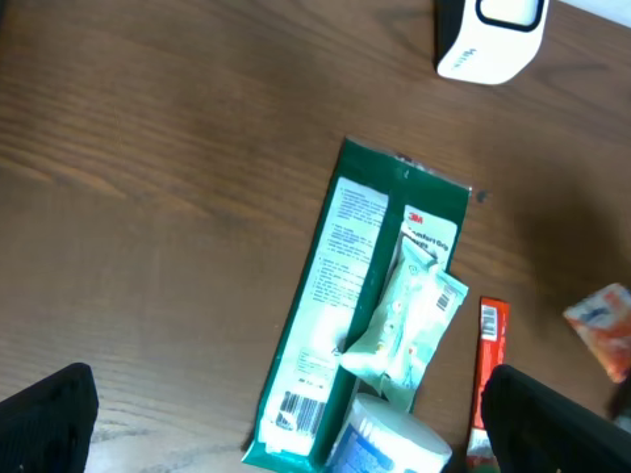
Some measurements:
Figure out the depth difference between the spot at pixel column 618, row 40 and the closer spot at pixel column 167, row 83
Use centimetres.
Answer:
around 17.3 cm
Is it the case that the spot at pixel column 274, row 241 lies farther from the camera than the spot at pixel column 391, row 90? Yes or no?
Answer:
no
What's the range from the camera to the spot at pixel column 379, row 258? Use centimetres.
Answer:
around 39.6 cm
